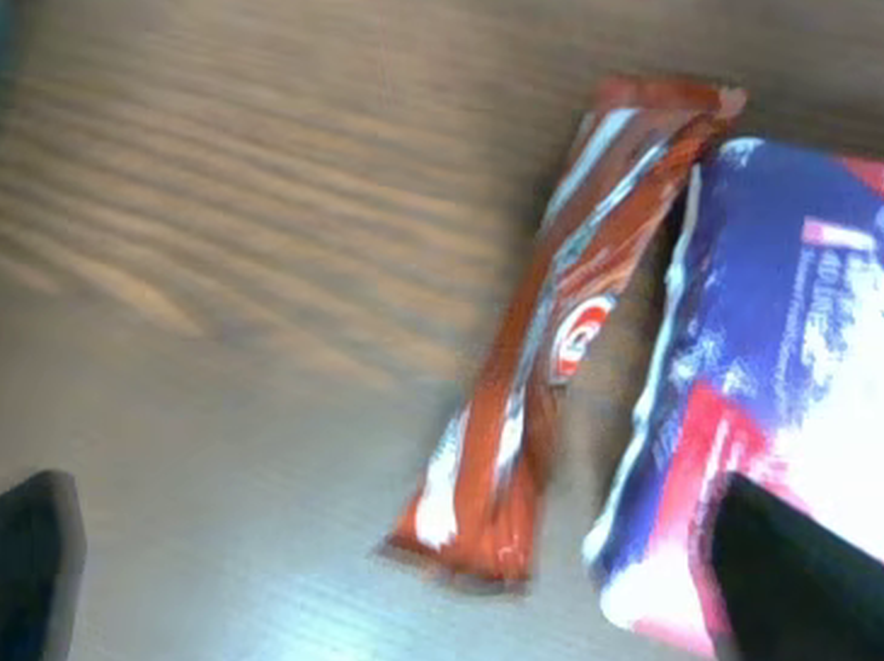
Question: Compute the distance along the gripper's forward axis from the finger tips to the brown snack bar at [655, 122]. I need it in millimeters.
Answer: 165 millimeters.

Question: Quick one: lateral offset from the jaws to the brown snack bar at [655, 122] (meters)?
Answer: Right 0.084 meters.

